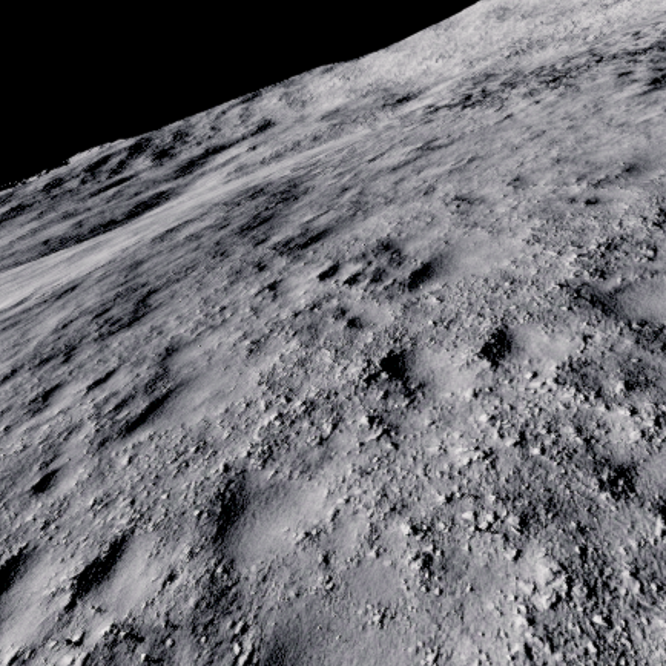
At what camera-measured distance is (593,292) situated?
5352mm

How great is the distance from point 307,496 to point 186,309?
6.20 meters

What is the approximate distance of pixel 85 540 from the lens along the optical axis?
4.23 metres

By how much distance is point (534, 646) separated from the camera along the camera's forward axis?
2558 mm

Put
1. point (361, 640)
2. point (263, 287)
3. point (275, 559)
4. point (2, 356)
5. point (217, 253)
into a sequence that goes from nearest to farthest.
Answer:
1. point (361, 640)
2. point (275, 559)
3. point (263, 287)
4. point (2, 356)
5. point (217, 253)

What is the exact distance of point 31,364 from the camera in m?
9.31

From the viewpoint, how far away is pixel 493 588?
287 cm

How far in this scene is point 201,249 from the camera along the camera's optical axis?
13.7 meters

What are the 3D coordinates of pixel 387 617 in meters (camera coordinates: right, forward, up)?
(0.31, 2.88, -1.66)

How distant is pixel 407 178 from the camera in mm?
13133

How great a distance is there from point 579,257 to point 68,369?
813 cm

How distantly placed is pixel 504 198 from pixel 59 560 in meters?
8.49

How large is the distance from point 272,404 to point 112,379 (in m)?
3.40

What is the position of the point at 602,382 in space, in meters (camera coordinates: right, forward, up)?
(2.14, 4.11, -0.40)

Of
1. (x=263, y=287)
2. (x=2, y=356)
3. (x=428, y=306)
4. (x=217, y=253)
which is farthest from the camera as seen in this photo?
(x=217, y=253)

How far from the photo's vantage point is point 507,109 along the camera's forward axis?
18.3 meters

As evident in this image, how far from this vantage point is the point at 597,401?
394 cm

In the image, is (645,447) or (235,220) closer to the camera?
(645,447)

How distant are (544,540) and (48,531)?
170 inches

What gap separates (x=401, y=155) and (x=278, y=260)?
8.75 meters

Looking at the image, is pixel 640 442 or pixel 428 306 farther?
pixel 428 306

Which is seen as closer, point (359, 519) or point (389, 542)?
point (389, 542)

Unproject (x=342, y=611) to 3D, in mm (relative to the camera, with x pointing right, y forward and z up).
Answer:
(49, 2991, -1698)
